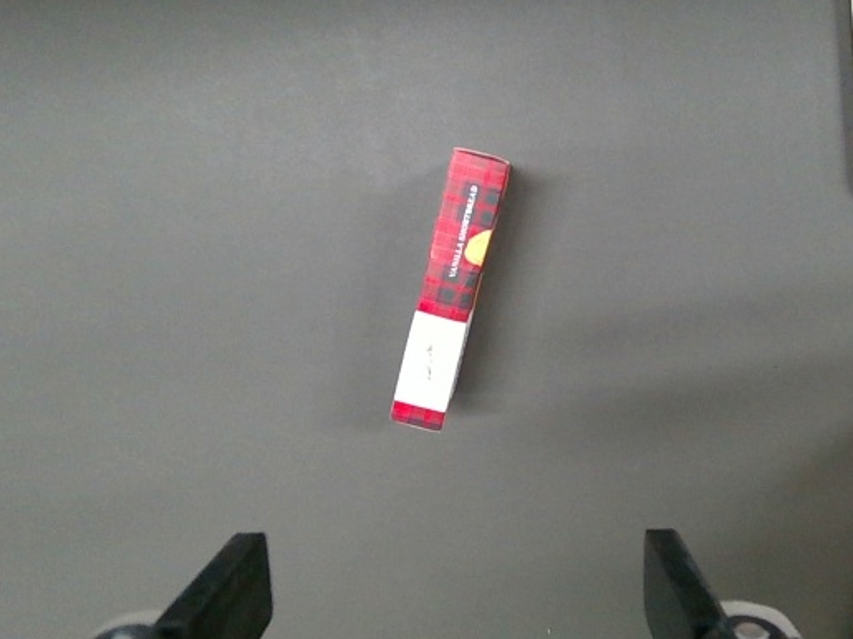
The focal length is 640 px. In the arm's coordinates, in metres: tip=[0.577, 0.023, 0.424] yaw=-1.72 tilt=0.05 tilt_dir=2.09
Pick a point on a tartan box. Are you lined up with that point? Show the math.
Tartan box: pixel (479, 176)
Where the gripper would land: (502, 295)
Offset right in the picture: about -0.012 m
Offset up in the picture: about 0.101 m
Picture right, in the arm's axes = (cos(yaw), sin(yaw)) = (cos(-1.72), sin(-1.72)) = (-0.149, -0.989)
Picture up, in the arm's axes = (-sin(yaw), cos(yaw)) = (0.989, -0.149)
Move = offset right * picture right + offset up * picture up = -0.012 * (-0.149, -0.989) + 0.101 * (0.989, -0.149) = (0.102, -0.003) m
Target = tip + move = (0.577, 0.023) + (0.102, -0.003) = (0.679, 0.020) m
Length of the move = sqrt(0.102^2 + (-0.003)^2) = 0.102 m
Lined up (within 0.02 m)? 0.102 >= 0.02, so no
